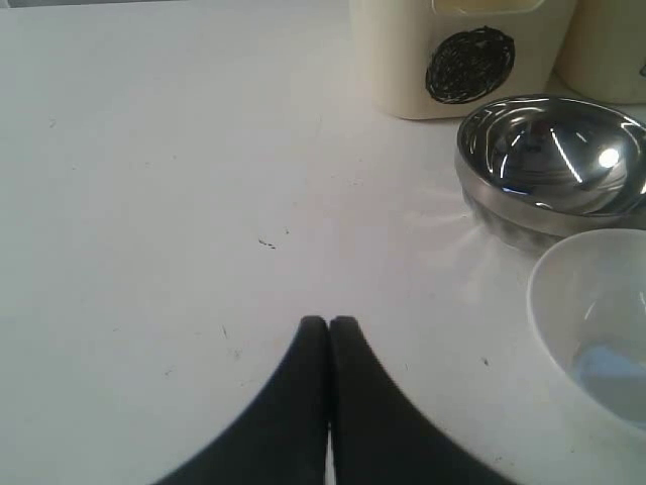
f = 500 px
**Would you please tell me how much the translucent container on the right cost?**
Sorry, the photo can't tell me that.

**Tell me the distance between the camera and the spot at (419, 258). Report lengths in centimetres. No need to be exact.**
29

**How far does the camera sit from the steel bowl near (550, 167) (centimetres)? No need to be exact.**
31

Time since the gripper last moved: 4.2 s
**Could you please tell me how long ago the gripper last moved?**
4.2 s ago.

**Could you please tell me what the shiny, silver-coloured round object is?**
It is a metal bowl.

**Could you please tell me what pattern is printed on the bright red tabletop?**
The tabletop is actually whitish and plain.

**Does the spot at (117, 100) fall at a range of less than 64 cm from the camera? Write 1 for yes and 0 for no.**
1

